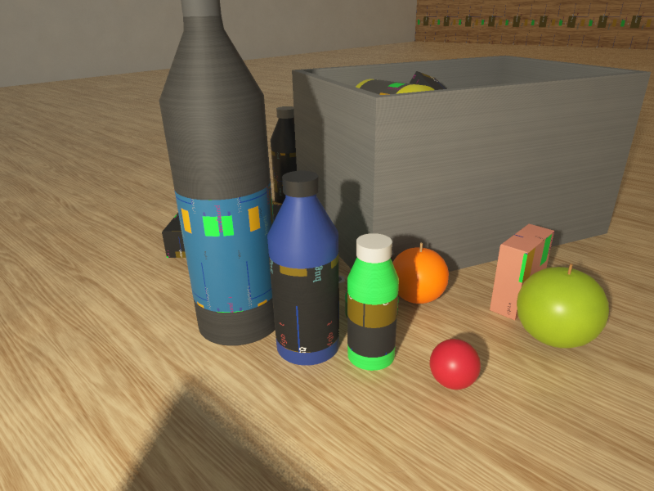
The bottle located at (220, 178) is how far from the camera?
~39.6 cm.
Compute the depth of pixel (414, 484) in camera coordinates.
~33.2 cm.
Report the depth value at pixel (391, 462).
~34.9 cm.
